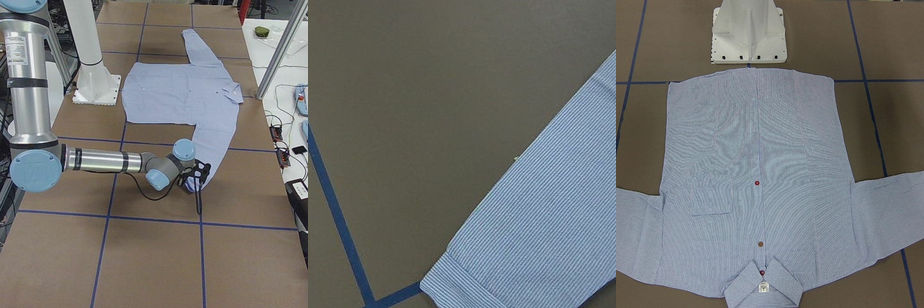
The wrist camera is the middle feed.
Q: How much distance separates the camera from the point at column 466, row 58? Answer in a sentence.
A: The depth of the point at column 466, row 58 is 0.456 metres.
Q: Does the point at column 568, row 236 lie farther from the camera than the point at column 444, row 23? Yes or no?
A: No
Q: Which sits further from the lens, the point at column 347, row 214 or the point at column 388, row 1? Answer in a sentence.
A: Of the point at column 388, row 1 and the point at column 347, row 214, the one sitting further away is the point at column 388, row 1.
